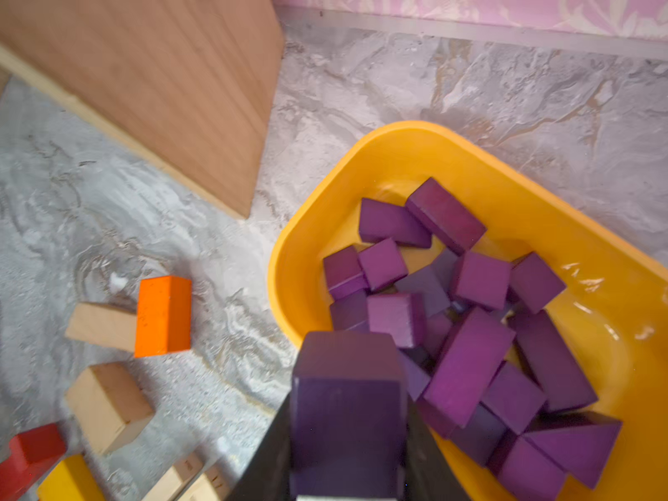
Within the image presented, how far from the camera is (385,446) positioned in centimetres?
7.2

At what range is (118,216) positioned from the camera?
30.4 cm

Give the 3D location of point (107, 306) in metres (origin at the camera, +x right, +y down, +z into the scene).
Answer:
(-0.206, 0.048, 0.264)

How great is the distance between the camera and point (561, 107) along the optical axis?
24.1cm

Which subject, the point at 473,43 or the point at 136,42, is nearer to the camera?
the point at 136,42

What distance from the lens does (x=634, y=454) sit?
0.161m

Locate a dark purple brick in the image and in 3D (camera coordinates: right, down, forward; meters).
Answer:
(346,390), at (0.003, 0.033, 0.072)

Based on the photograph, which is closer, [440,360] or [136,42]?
[136,42]

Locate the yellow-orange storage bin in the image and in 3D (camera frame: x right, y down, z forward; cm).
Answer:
(657, 390), at (19.7, 7.9, 16.6)

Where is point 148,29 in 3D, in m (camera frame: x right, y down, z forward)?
(-0.099, -0.110, 0.151)

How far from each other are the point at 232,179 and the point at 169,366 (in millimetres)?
164

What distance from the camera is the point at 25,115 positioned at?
0.368 m

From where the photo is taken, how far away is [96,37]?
0.418 ft

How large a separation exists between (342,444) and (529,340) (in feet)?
0.605

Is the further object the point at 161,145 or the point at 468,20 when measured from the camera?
the point at 468,20

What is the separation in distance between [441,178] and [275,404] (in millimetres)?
216

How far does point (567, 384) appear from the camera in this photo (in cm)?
17.8

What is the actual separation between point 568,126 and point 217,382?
14.38 inches

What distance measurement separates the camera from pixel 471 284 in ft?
0.587
